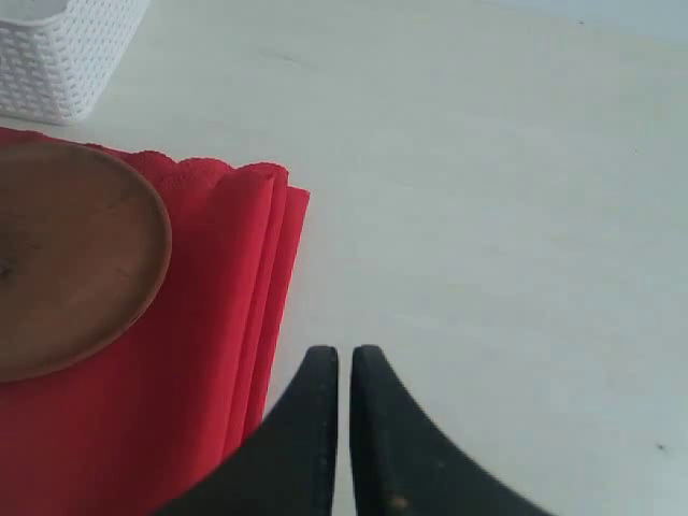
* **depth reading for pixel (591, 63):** 0.495 metres
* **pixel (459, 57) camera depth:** 0.469 metres
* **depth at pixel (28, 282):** 0.287 metres
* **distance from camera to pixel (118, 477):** 0.246 metres
